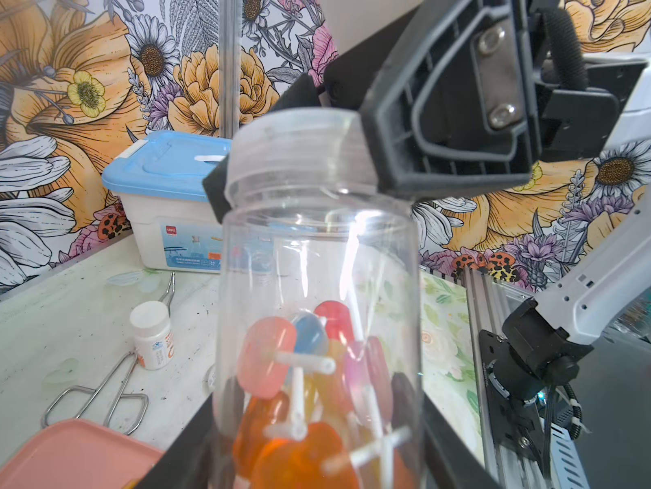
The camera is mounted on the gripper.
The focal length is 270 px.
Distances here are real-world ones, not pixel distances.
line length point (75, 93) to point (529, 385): 82.1 cm
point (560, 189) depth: 58.0 cm
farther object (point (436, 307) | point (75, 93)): point (436, 307)
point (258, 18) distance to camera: 63.0 cm
